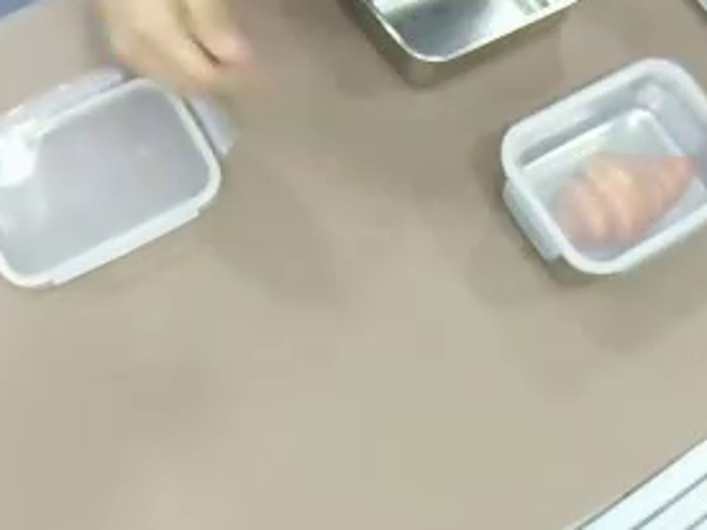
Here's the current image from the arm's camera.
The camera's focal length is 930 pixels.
<question>What's the depth of the spot at (528, 103) in this frame?
a) 46.9 cm b) 76.6 cm</question>
<answer>b)</answer>
<question>Checking: how far is the spot at (513, 188) from my camera right now?
a) 145.4 cm b) 31.3 cm c) 313.3 cm d) 67.5 cm</question>
<answer>d)</answer>
<question>Need depth of the spot at (598, 487) from the camera.
a) 204.0 cm b) 360.7 cm c) 115.3 cm d) 65.2 cm</question>
<answer>d)</answer>
<question>Where along the depth axis is the spot at (485, 421), counting from the camera?
a) 102.4 cm b) 66.3 cm</question>
<answer>b)</answer>
<question>How much distance separates the camera from the spot at (116, 244)?
a) 285.2 cm b) 67.4 cm c) 138.6 cm</question>
<answer>b)</answer>
<question>What's the distance to the spot at (60, 16) from the camera position?
a) 207.2 cm b) 76.0 cm c) 342.2 cm d) 125.5 cm</question>
<answer>b)</answer>
<question>Say the depth of the spot at (470, 29).
a) 79.0 cm b) 37.6 cm</question>
<answer>a)</answer>
